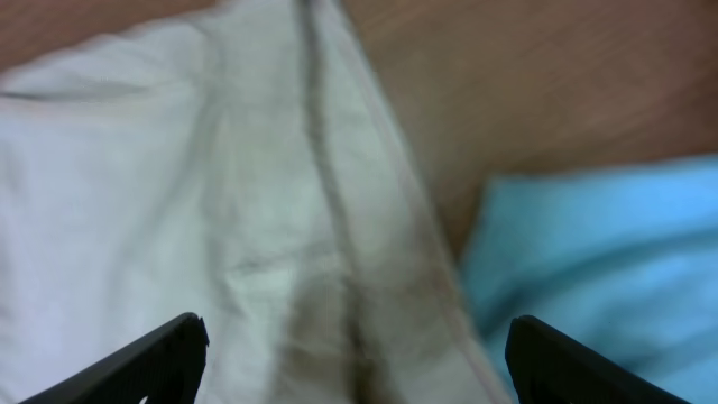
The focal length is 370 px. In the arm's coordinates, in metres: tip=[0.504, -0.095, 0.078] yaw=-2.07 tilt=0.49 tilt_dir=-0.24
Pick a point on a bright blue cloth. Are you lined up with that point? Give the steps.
Bright blue cloth: at (591, 257)
Spot straight below the gripper: (378, 279)
Error right in the picture ≈ 0.092 m
Error up in the picture ≈ 0.014 m
Picture right, in the arm's axes = (cos(yaw), sin(yaw)) = (cos(-2.07), sin(-2.07)) = (-0.479, -0.878)
Picture up, in the arm's axes = (-sin(yaw), cos(yaw)) = (0.878, -0.479)
Move = error right × picture right + error up × picture up = 0.092 × (-0.479, -0.878) + 0.014 × (0.878, -0.479) = (-0.032, -0.087) m
New position = tip + move = (0.504, -0.095) + (-0.032, -0.087) = (0.472, -0.182) m
Distance to move = √((-0.032)² + (-0.087)²) = 0.093 m
Lined up (within 0.02 m)? 0.093 ≥ 0.02, so no
